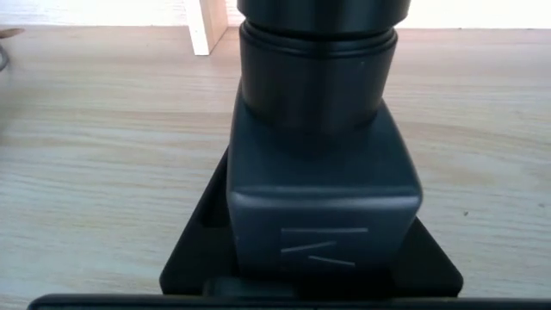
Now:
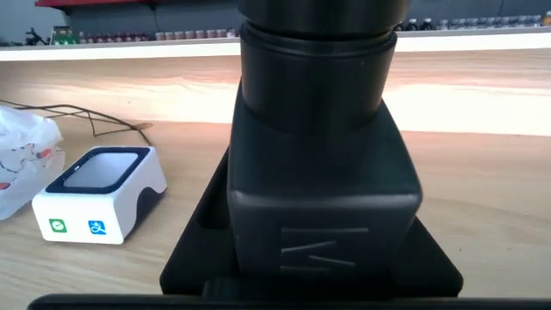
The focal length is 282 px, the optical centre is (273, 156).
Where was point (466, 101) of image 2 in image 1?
out of view
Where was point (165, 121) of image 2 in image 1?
[46, 26]
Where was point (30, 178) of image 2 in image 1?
out of view
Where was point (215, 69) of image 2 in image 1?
out of view
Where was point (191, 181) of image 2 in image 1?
[54, 114]
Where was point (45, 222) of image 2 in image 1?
out of view
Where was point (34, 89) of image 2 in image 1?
out of view
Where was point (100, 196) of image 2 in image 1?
out of view
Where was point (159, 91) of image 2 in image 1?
out of view
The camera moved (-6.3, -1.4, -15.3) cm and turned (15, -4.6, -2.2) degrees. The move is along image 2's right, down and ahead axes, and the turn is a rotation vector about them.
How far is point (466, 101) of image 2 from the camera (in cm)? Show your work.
Match in image 1: out of view, so can't triangulate
Depth by eye ≈ 48.2 cm
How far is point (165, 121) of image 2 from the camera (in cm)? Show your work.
Match in image 1: (46, 26)
Lens distortion: small
Corrected for the turn = (46, 26) rotated by (-15, 4.6, 2.2) degrees = (100, 105)
Parallax in x = 100 - 165 = -65 px
Pixels from centre = 100 - 273 = -173 px
Depth = (focal length × move right - pixels from centre × move ahead) / parallax = (282 × (-6.3) - (-173) × (-15.3)) / (-65) = (-1776.6 - 2646.9) / (-65) = -4423.5 / (-65) = 68.1 cm
